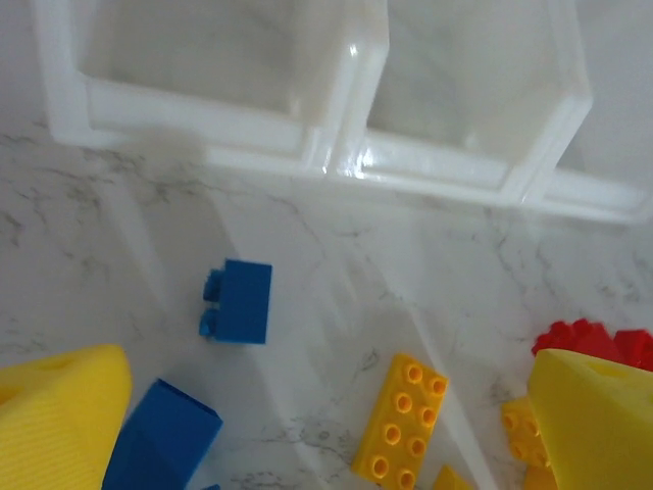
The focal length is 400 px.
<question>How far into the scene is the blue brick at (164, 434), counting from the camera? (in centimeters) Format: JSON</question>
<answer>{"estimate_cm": 14.8}</answer>
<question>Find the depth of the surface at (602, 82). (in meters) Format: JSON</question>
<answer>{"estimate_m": 0.309}</answer>
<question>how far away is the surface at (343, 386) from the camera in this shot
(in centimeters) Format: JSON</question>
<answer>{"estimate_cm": 20.8}</answer>
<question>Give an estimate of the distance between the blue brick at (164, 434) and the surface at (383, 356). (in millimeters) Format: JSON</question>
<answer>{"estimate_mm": 117}</answer>
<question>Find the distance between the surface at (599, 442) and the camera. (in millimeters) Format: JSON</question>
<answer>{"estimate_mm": 72}</answer>
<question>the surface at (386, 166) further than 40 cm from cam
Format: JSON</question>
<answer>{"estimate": false}</answer>
